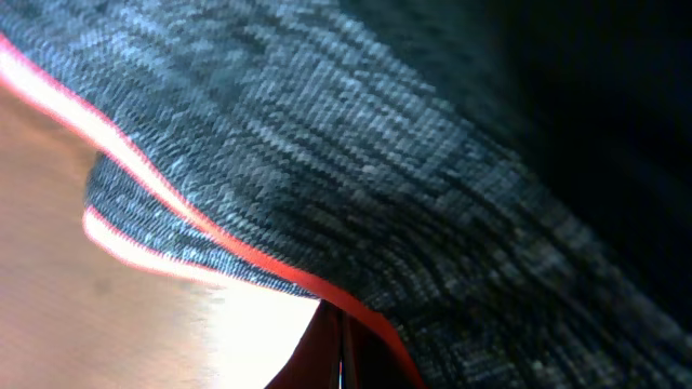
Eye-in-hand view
A string stretched from the surface at 82,169 to the surface at 22,254 would measure 5.0 cm.
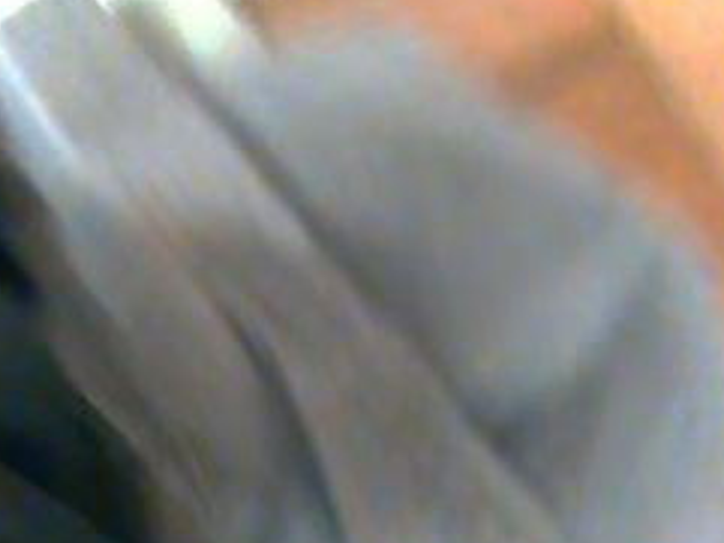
A string stretched from the surface at 428,337 to the surface at 452,184 would measure 3.7 cm.
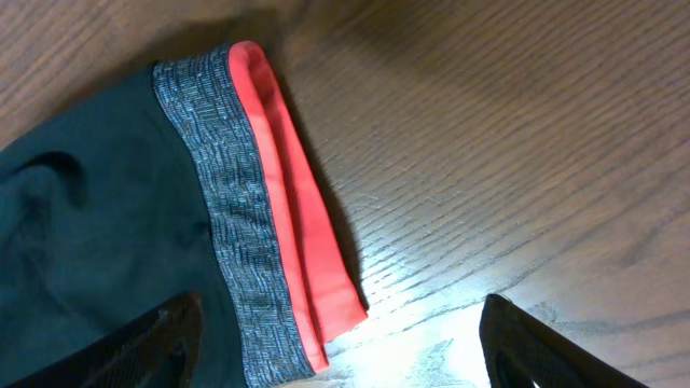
A string stretched from the surface at 557,268 to the surface at 49,330 would measure 31.8 cm.
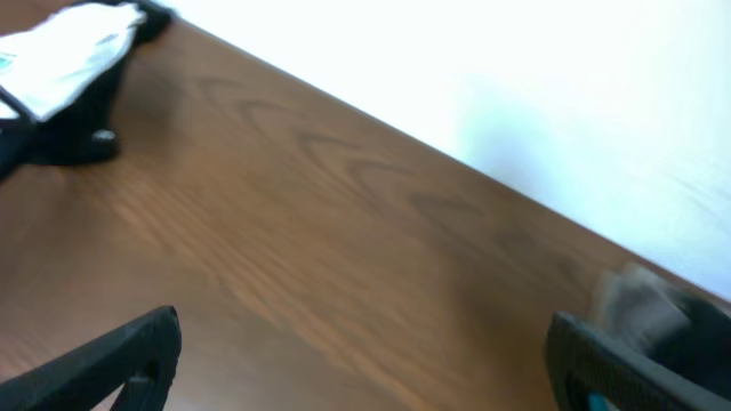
A string stretched from the surface at 38,148 to the surface at 468,392 would measure 63.7 cm.
